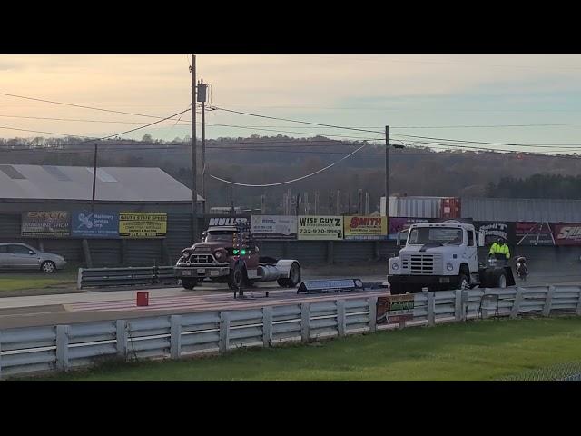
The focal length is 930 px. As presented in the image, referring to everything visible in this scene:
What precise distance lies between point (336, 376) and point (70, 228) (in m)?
36.4

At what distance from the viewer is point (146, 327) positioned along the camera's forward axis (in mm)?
15477

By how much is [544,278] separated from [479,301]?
21.3 meters

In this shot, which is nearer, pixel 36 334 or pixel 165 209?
pixel 36 334

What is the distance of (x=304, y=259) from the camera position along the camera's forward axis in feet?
173

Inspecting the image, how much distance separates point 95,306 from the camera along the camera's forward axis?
26422 millimetres

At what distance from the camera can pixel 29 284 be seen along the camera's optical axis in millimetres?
36312

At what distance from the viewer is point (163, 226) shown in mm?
50000

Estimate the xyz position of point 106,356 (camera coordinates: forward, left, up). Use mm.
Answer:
(14703, 2897, -2182)

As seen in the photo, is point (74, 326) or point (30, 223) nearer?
point (74, 326)

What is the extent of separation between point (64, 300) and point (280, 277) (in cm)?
848

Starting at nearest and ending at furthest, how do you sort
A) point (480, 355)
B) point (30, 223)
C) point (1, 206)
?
point (480, 355) < point (30, 223) < point (1, 206)

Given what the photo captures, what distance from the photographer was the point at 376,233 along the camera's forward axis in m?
54.8

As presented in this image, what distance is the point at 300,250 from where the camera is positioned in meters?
52.5

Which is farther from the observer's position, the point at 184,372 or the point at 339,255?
the point at 339,255

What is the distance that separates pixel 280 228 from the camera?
52281mm

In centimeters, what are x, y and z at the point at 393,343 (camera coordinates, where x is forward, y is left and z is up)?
(1822, -201, -246)

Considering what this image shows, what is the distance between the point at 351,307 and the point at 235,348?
3.72m

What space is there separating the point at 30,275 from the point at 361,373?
30.6 metres

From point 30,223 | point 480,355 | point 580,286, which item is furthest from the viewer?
point 30,223

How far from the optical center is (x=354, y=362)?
1554cm

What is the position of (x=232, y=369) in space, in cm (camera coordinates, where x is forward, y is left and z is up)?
(1473, 91, -239)

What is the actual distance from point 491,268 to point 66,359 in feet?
60.2
